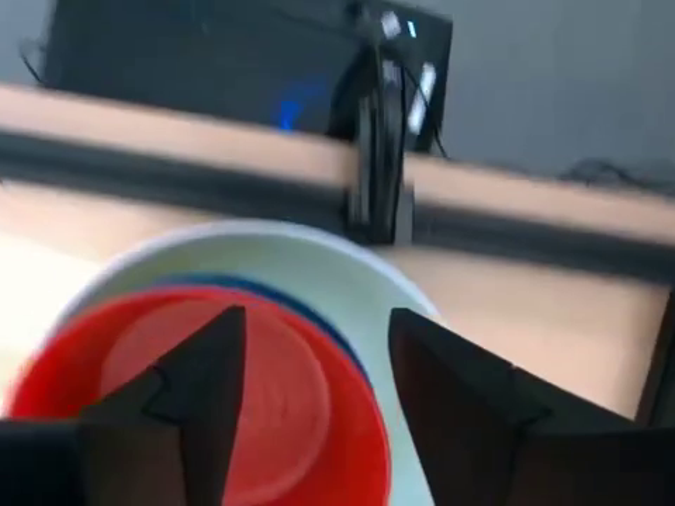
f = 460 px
Could you estimate how far the red bowl at (x=269, y=420) is from the camera? A rough figure will do. -> 158 millimetres.
Hey, is the hand aimed at the red bowl at (x=269, y=420) to within about 30 millimetres? (Y/N) -> N.
